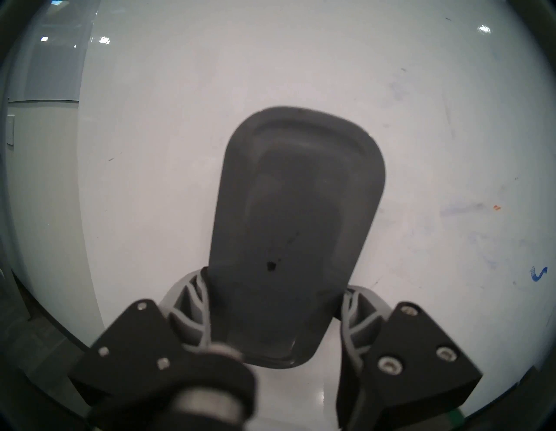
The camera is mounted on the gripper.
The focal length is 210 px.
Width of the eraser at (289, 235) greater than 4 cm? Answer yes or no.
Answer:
yes
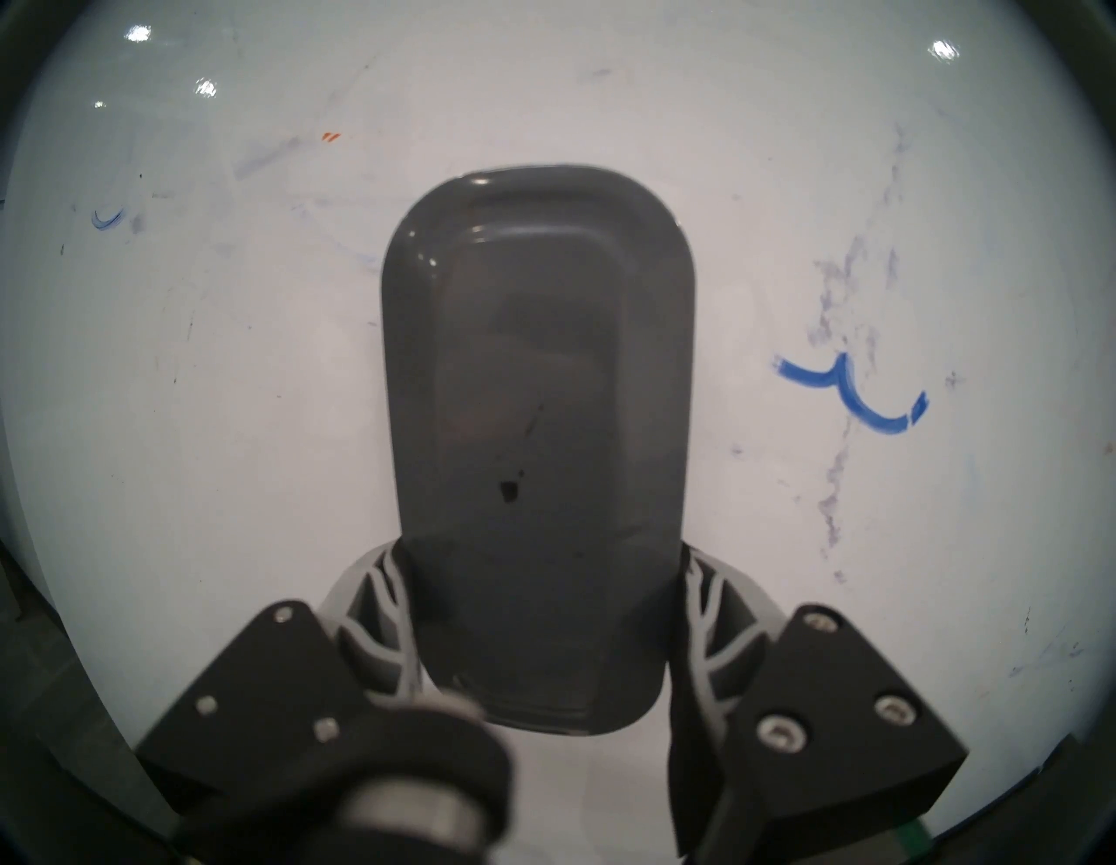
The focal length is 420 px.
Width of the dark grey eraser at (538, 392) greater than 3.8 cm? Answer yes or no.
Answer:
yes
